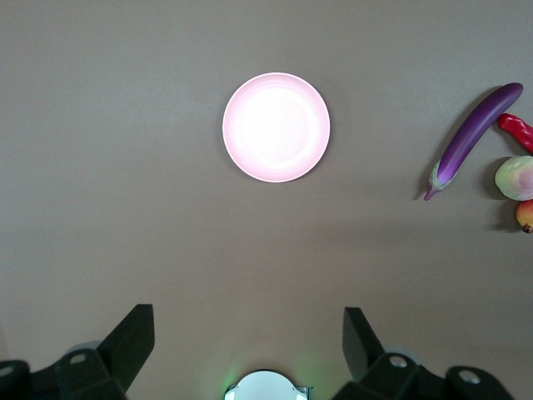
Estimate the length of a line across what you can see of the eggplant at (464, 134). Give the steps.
Actual size ~ 3.7 cm
Opposite edges: (458, 130), (475, 143)
Size in pixels = sqrt((475 - 458)**2 + (143 - 130)**2) = 21 px
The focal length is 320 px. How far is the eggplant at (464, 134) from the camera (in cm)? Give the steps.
Depth = focal length * actual size / size in pixels = 320 * 3.7 / 21 = 56.4 cm
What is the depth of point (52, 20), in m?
0.599
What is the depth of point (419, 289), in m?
0.671
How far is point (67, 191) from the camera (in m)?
0.665
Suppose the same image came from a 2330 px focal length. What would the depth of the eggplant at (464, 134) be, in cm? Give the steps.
Depth = focal length * actual size / size in pixels = 2330 * 3.7 / 21 = 410.5 cm
